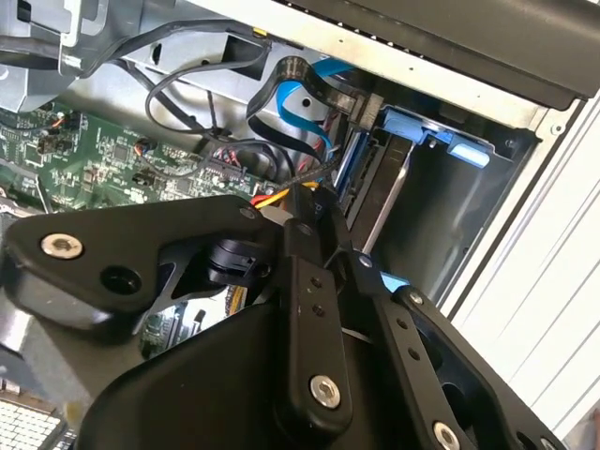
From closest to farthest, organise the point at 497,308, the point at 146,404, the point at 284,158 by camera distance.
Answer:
the point at 146,404 → the point at 284,158 → the point at 497,308

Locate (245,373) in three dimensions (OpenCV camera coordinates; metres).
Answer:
(-0.010, 0.028, 0.070)

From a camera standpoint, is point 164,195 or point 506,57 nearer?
point 506,57

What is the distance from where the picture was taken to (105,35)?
176 mm

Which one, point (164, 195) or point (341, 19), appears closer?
point (341, 19)

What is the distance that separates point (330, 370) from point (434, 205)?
188 millimetres

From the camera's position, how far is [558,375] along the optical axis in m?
0.388

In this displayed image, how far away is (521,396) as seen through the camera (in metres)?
0.400

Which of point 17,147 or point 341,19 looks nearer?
point 341,19

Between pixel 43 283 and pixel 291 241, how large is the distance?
0.204ft

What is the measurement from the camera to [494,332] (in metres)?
0.376

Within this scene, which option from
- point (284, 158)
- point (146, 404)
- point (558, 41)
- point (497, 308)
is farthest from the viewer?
point (497, 308)

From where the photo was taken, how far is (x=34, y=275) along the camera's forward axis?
6.1 centimetres

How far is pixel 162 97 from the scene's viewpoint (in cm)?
29.8

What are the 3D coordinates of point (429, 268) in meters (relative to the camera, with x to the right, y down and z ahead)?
(0.073, 0.025, 0.208)

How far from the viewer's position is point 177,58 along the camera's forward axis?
0.682ft

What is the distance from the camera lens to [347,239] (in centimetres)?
12.8

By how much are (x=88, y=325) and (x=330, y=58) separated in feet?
0.434

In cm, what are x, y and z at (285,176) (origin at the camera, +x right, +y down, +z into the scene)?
(-1.2, -4.0, 31.4)

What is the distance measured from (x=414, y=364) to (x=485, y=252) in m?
0.106

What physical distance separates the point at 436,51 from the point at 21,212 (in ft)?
1.194

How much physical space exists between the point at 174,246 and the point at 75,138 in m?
0.289

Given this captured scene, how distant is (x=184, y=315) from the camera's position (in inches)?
14.41
